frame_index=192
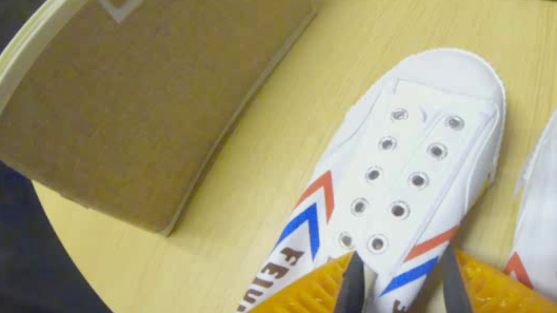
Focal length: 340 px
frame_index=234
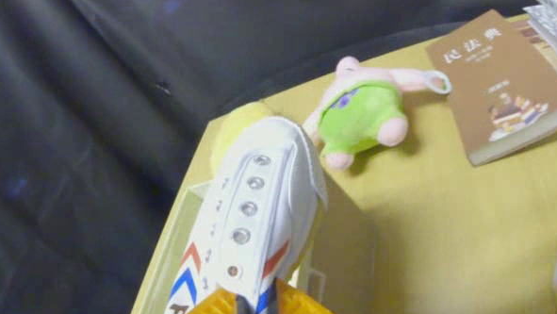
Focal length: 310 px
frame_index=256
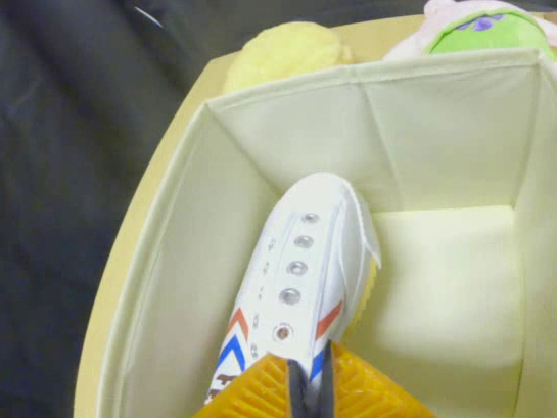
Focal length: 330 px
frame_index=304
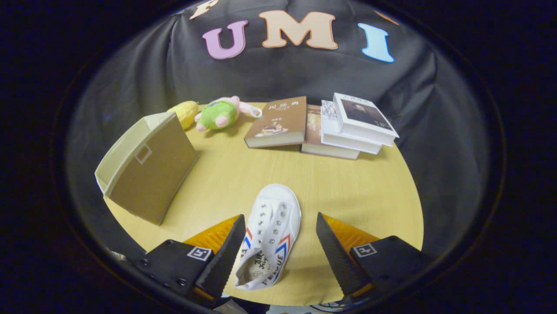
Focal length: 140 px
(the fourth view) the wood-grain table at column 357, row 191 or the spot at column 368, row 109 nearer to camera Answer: The wood-grain table at column 357, row 191, it seems.
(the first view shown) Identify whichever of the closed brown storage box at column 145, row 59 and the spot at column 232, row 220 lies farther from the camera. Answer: Farther: the spot at column 232, row 220
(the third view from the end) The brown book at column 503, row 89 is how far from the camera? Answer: 32.1 centimetres.
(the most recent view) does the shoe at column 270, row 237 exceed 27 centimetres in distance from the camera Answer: No
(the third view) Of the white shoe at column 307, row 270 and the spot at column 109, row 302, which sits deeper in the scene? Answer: The spot at column 109, row 302 sits farther back.
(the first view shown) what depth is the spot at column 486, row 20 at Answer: I'd say 21.9 centimetres.
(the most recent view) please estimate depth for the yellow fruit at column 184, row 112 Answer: I'd say 45.9 centimetres.
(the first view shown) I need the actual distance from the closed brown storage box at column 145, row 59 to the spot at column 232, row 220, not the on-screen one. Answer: Best guess: 14.0 centimetres.
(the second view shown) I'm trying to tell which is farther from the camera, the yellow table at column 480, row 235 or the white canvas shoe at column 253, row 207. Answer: The yellow table, by depth.
